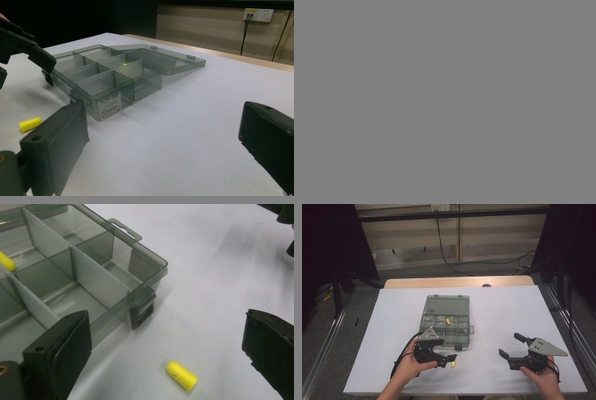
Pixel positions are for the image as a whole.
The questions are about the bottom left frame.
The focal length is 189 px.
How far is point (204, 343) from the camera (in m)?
0.174
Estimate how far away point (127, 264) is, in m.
0.194
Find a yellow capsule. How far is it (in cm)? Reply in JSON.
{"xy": [181, 376], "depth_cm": 13.9}
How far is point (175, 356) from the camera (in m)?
0.160
